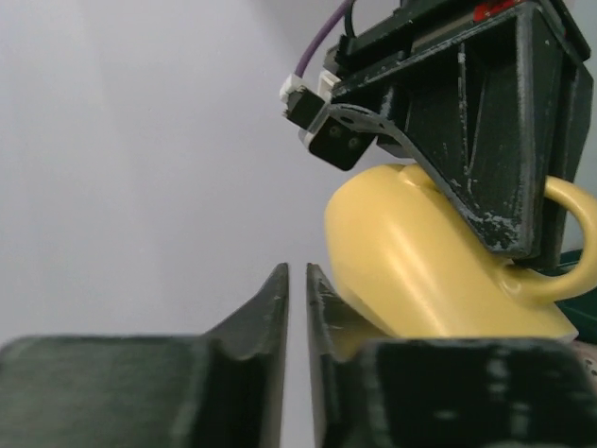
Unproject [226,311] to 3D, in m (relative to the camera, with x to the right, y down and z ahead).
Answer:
(-0.096, 0.116, 0.490)

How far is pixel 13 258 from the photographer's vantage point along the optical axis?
1.546ft

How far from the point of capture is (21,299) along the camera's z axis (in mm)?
474

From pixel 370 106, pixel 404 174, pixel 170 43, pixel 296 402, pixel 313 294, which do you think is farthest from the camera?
pixel 296 402

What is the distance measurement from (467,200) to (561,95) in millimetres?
57

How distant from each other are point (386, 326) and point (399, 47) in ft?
0.41

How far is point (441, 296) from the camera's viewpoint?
0.13m

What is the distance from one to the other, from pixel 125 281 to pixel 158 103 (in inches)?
9.03

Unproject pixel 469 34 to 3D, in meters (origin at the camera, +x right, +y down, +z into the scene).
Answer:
(0.062, -0.068, 0.132)

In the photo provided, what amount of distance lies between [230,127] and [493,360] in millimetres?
467

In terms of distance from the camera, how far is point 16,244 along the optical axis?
470mm

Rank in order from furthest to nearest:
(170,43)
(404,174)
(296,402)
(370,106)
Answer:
(296,402)
(170,43)
(370,106)
(404,174)

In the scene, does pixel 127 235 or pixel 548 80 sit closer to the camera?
pixel 548 80

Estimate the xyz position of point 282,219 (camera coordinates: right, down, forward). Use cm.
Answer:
(-2.0, -0.6, 48.7)

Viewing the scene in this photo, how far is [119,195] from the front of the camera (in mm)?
468

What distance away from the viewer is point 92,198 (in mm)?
467

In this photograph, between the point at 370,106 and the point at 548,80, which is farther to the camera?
the point at 370,106

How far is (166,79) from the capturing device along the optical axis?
459mm

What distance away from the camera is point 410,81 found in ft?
0.53

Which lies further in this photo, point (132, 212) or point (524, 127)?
point (132, 212)

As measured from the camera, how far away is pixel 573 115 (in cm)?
13.5

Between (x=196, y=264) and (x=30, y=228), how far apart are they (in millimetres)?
213

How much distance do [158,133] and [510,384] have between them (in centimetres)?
49.0
